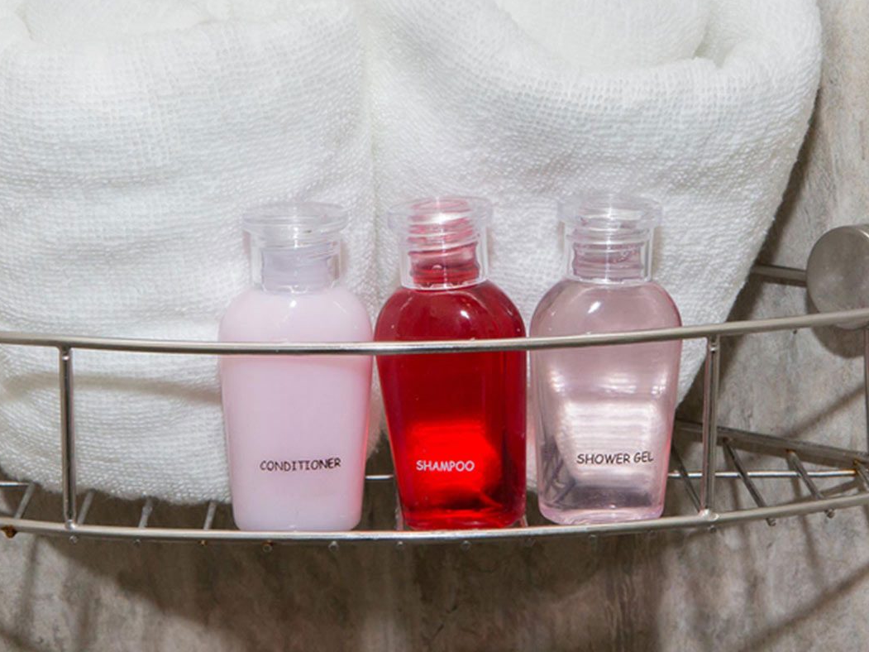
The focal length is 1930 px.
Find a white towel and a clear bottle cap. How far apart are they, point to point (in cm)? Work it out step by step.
White towel: at (141, 167), depth ≈ 46.8 cm
Clear bottle cap: at (294, 245), depth ≈ 46.5 cm
Difference in the image plane ≈ 4.2 cm
Depth difference = 46.8 - 46.5 = 0.3 cm
Distance = √(difference in the image plane² + depth difference²) = √(4.2² + 0.3²) = 4.2 cm
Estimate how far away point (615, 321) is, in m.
0.469
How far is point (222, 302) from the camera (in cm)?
48.3
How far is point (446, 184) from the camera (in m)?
0.493
